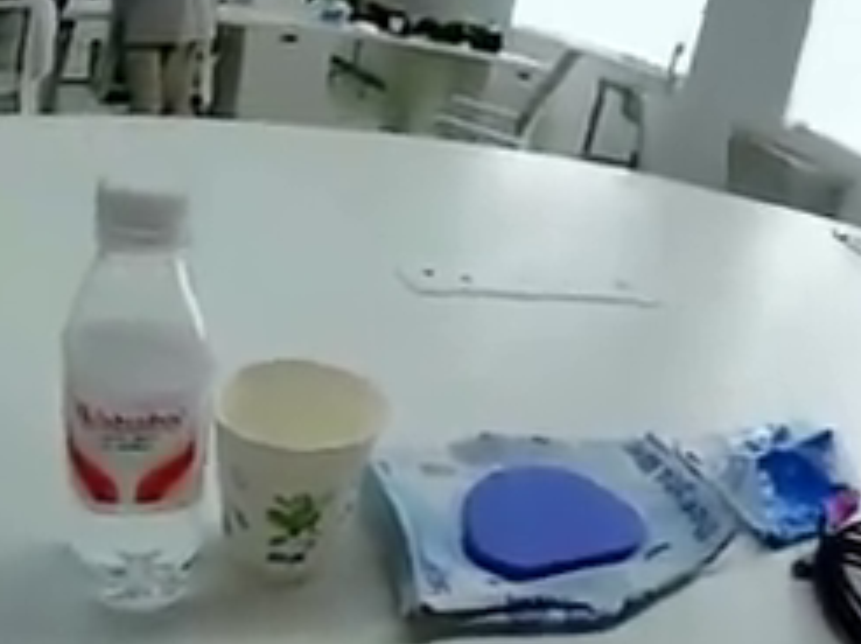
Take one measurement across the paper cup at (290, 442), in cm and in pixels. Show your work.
Physical size ≈ 9.7 cm
Edge pixels: (249, 568), (317, 362)
Size in pixels = √((317 - 249)² + (568 - 362)²) = 217 px
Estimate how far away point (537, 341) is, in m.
0.58
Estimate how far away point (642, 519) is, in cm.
39.4
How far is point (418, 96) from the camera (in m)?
3.59
